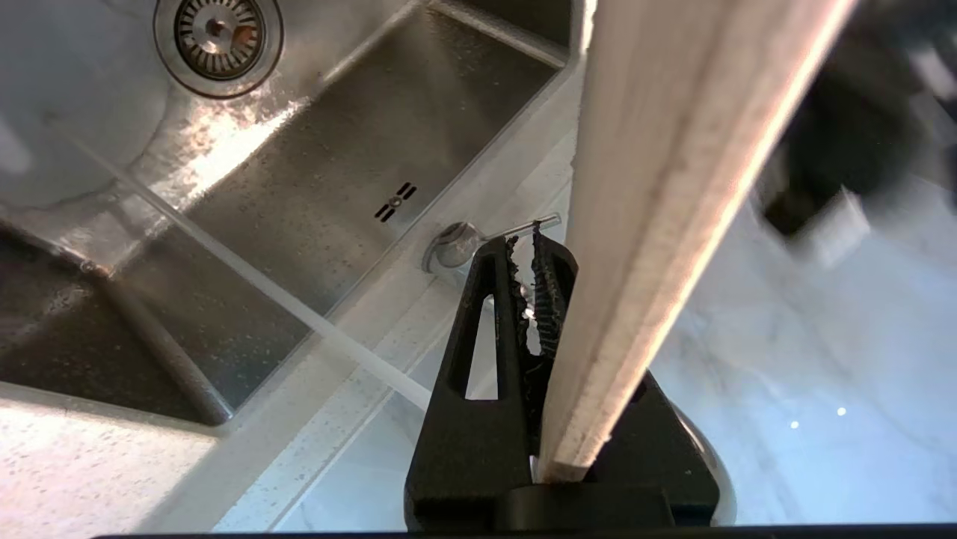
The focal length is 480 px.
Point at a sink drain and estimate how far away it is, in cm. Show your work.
Position in the image: (217, 34)
Edges: (158, 48), (279, 48)
Span in the image = 279 − 158 = 121 px
Real span ≈ 10.9 cm
Depth = focal length × real span / span in the image = 480 × 10.9 / 121 = 43.2 cm
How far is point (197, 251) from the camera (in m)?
0.458
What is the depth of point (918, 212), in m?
0.568
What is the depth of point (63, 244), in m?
0.405
